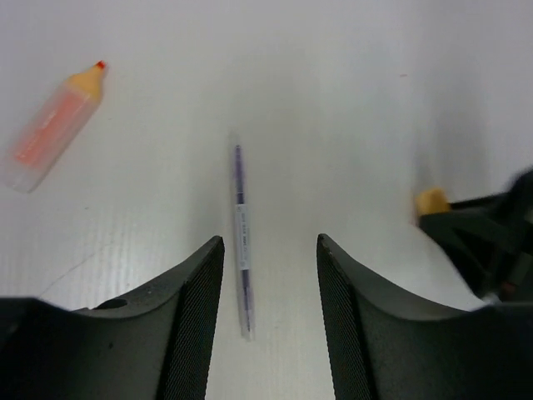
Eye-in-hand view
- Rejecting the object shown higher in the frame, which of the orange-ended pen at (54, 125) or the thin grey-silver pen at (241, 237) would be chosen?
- The thin grey-silver pen
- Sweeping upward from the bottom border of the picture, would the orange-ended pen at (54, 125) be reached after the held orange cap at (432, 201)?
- Yes
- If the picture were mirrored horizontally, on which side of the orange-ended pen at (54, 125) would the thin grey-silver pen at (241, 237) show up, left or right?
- Left
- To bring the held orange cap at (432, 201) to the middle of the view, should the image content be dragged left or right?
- Left
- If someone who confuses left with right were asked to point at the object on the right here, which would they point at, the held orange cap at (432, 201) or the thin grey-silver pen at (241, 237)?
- The thin grey-silver pen
